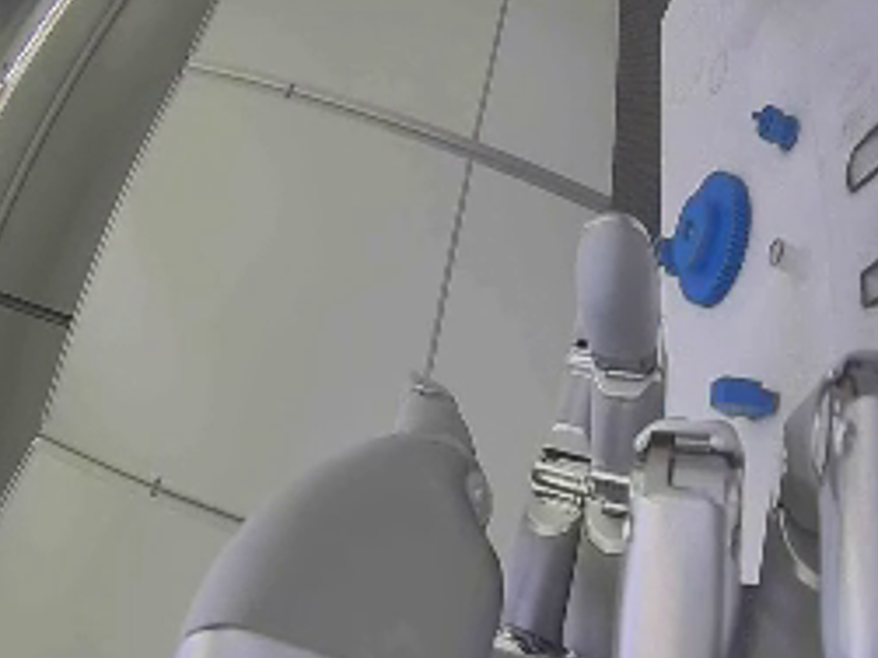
est. length of the blue gear at (711, 232) (centimeters) ... 4.5
depth at the blue gear at (711, 232) (centimeters) ... 18.7
